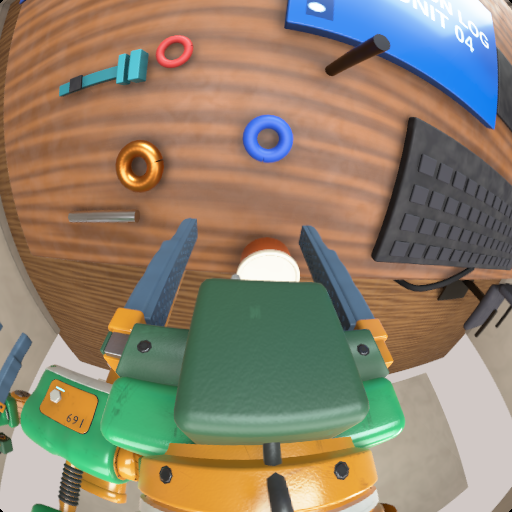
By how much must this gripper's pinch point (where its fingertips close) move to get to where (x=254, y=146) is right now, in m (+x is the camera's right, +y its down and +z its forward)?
(0.003, -0.138, 0.118)

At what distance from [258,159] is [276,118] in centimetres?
6.8

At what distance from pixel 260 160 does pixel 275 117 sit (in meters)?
0.069

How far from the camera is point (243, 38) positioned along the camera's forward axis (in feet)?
0.672

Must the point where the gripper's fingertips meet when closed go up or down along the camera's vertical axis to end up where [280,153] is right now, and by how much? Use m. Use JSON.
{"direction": "up", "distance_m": 0.131}

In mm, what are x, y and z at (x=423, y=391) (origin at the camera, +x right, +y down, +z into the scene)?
(3121, 2525, 2610)

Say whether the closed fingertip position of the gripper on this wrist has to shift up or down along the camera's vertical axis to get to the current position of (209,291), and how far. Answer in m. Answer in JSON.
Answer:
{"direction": "down", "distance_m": 0.027}

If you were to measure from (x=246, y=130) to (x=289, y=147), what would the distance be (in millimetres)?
68

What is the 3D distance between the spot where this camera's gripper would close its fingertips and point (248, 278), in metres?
0.203

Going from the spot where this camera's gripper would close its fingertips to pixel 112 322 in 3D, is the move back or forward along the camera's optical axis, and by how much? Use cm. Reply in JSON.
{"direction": "back", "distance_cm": 10.1}

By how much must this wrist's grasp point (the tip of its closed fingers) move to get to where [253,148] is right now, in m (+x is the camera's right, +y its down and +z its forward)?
(0.002, -0.136, 0.120)

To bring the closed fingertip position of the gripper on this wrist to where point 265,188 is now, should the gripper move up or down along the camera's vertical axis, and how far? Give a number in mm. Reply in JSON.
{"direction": "up", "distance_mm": 91}

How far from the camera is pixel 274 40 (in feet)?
0.681

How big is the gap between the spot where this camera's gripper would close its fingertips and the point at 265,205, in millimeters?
203

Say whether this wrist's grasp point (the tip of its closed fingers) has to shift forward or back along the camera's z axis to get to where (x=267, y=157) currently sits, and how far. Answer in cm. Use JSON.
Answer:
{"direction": "forward", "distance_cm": 12.8}

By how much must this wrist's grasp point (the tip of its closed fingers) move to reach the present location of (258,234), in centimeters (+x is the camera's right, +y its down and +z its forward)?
(1.0, -1.9, 22.1)

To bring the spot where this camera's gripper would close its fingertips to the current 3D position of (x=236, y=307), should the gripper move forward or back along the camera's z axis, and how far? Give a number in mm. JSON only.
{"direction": "back", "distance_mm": 125}

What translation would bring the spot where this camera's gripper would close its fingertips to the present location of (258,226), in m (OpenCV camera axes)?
(0.010, -0.032, 0.212)

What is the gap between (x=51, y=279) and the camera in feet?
4.456

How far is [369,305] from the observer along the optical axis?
160.6 cm
